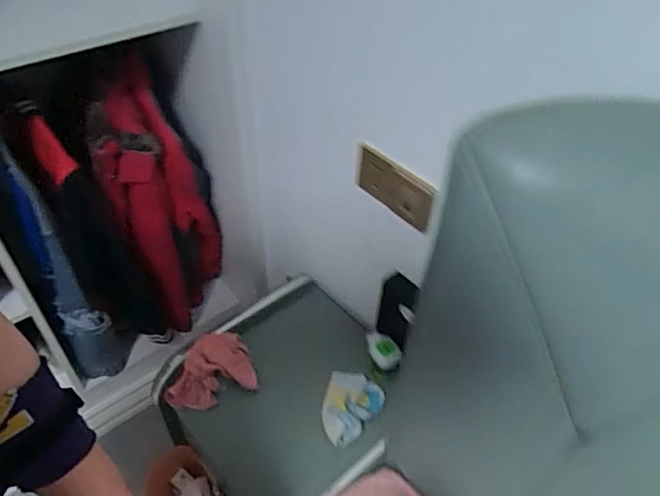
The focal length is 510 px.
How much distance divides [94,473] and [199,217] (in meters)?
0.98

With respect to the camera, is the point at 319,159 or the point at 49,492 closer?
the point at 49,492

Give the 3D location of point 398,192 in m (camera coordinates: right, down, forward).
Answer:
(0.112, -0.090, 0.833)

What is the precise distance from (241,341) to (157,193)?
444mm

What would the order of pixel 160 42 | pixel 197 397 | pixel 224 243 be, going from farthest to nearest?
pixel 224 243 > pixel 160 42 > pixel 197 397

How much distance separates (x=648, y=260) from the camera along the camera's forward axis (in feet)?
1.37

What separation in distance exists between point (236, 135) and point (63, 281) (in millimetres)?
527

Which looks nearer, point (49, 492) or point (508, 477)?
point (49, 492)

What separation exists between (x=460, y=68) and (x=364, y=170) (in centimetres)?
25.6

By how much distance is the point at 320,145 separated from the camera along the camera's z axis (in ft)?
3.63

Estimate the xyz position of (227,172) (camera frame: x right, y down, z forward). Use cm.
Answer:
(-26.4, -19.4, 131.5)

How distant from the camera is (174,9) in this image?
0.99 metres

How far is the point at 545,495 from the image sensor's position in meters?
0.55

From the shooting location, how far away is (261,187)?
1298mm

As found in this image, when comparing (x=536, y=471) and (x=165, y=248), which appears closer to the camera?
(x=536, y=471)

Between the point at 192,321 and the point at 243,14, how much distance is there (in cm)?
99.5

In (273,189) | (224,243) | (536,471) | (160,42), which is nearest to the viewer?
(536,471)

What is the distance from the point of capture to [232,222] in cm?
143.6

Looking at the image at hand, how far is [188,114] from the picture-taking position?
1234mm

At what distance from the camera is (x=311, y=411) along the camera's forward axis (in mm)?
1033

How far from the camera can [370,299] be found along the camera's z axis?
55.95 inches

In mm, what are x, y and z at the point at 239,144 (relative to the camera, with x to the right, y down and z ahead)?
(-214, -246, 1217)

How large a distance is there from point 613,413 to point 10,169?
3.748ft
